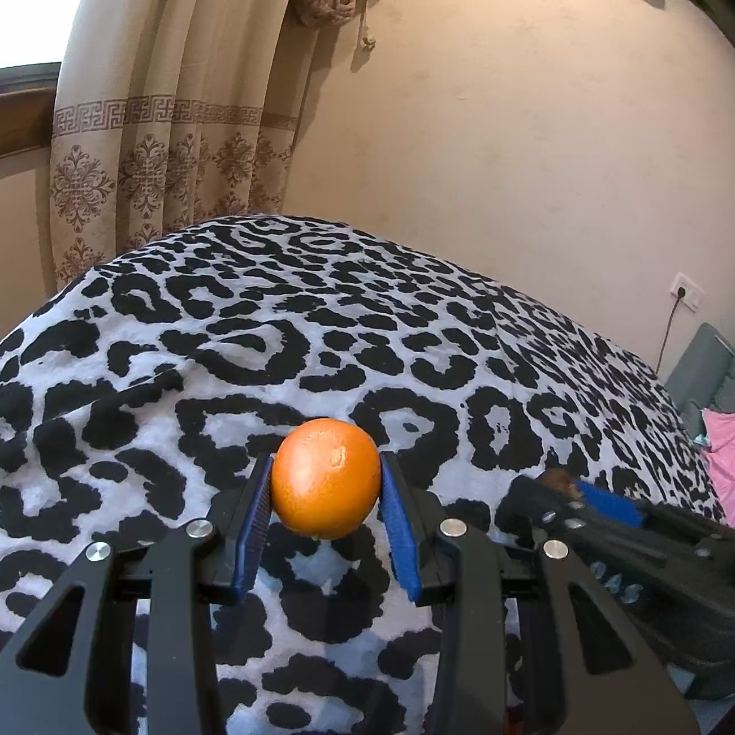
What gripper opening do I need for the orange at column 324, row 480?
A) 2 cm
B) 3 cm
B

